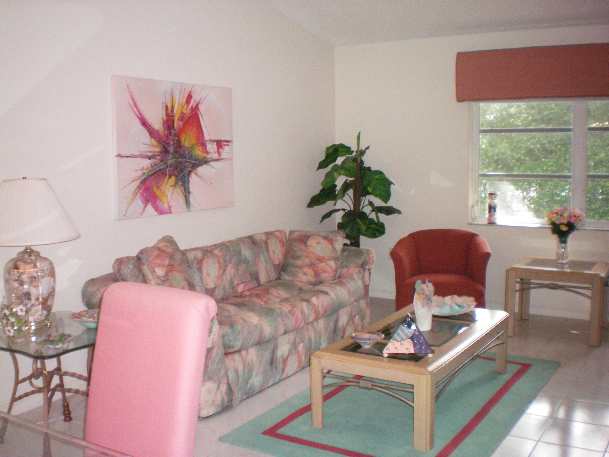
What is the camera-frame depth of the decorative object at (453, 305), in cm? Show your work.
Edges: (432, 305), (475, 304)
True size across the line of sight ≈ 28.6 cm
Size in pixels = √((475 − 432)² + (305 − 304)²) = 43 px
Focal length ≈ 670 px
Depth = focal length × true size / size in pixels = 670 × 28.6 / 43 = 445.6 cm
